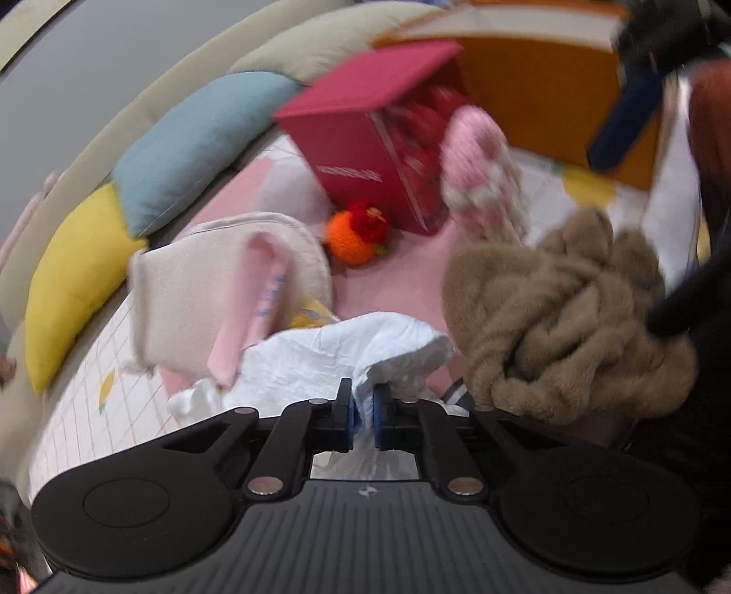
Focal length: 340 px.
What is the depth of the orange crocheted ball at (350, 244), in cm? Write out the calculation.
True size ~ 4.1 cm
Edge pixels: (330, 218), (364, 263)
Size in the image = sqrt((364 - 330)**2 + (263 - 218)**2) = 56 px
Depth = focal length * true size / size in the image = 340 * 4.1 / 56 = 24.9 cm
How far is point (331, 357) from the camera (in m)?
0.141
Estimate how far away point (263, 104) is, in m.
0.517
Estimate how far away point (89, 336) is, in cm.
46.0
